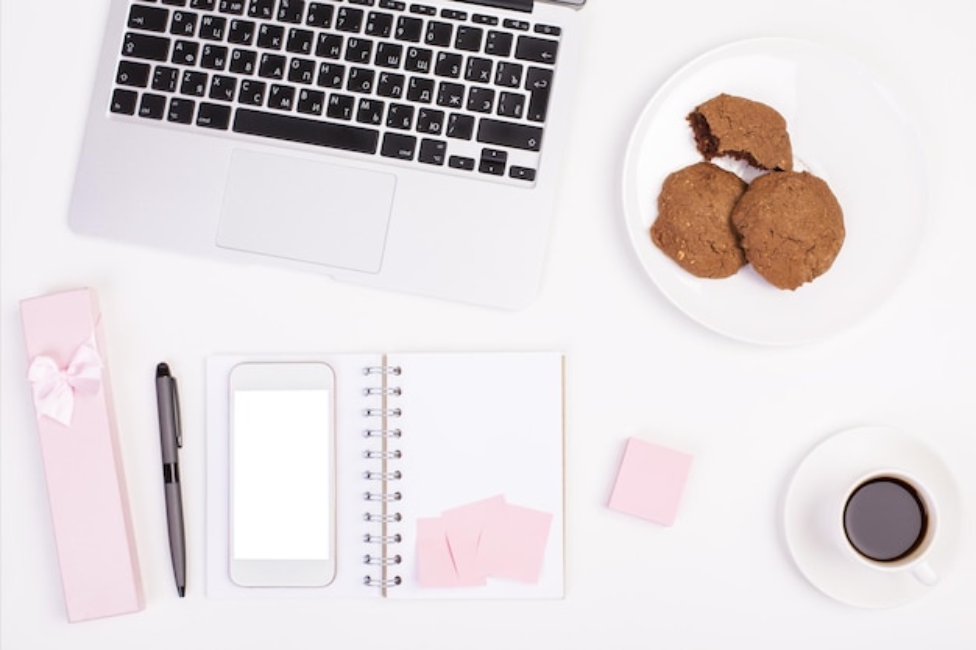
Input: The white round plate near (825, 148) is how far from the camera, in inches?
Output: 35.2 in.
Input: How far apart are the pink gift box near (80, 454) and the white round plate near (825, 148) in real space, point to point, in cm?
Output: 49.7 cm.
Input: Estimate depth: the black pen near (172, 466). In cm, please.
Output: 91.2 cm.
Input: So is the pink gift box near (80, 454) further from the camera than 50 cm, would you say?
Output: Yes.
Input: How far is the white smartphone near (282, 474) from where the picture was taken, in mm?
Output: 911 mm.
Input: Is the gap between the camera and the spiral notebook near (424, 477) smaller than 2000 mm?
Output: Yes.
